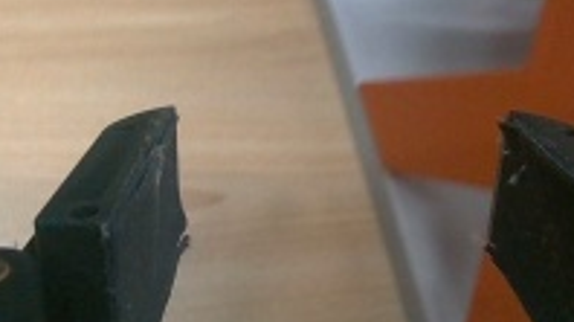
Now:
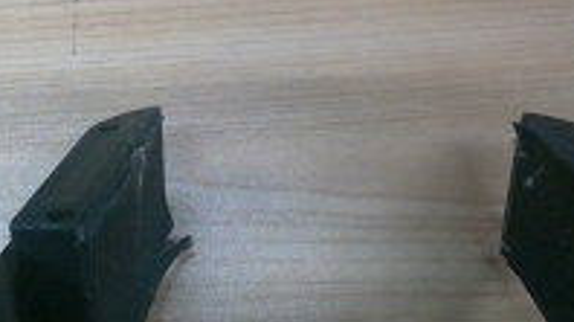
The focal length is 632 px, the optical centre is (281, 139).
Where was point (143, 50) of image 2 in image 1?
hidden
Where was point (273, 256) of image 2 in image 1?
out of view
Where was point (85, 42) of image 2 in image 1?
hidden
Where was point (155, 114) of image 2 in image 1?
on the gripper
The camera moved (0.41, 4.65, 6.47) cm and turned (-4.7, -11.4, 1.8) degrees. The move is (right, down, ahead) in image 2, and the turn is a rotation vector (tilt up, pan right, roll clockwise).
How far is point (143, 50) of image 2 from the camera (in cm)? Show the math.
Same point in image 1: hidden, so can't triangulate
Estimated depth ≈ 12.6 cm
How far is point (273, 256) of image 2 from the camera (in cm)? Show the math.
Same point in image 1: out of view, so can't triangulate
Estimated depth ≈ 10.7 cm
